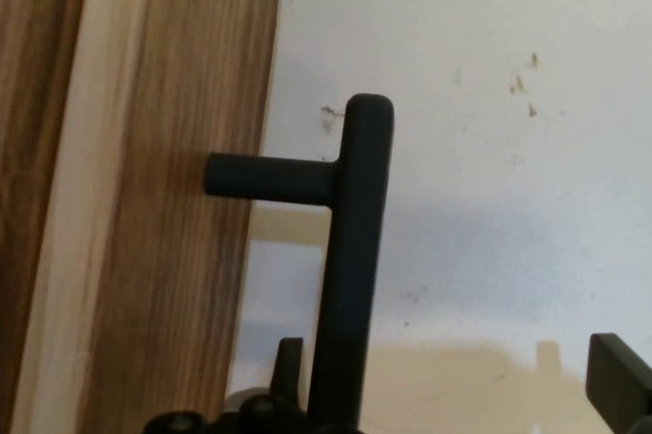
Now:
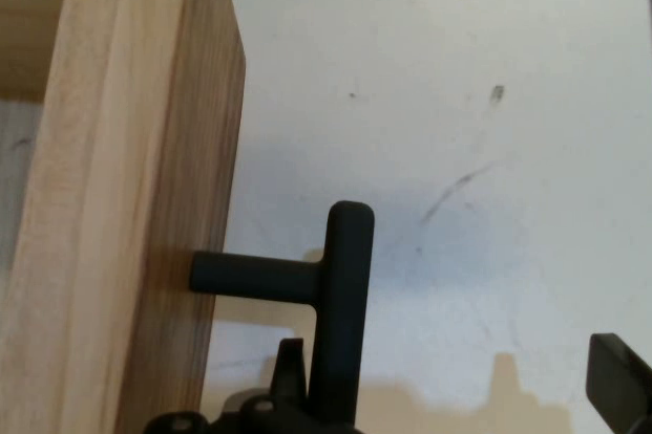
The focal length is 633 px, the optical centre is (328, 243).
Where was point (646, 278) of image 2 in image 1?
out of view
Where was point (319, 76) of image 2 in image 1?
out of view
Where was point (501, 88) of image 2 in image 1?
out of view
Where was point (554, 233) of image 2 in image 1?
out of view
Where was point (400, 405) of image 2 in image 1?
out of view
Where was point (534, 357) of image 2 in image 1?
out of view
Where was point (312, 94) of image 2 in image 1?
out of view
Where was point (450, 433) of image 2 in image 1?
out of view
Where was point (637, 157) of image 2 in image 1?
out of view
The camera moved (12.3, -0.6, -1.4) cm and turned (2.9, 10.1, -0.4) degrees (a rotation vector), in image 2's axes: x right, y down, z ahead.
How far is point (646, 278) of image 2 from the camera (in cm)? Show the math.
Same point in image 1: out of view, so can't triangulate
Depth by eye ≈ 26.4 cm
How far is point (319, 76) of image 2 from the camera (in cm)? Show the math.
Same point in image 1: out of view, so can't triangulate
Depth by eye ≈ 28.0 cm
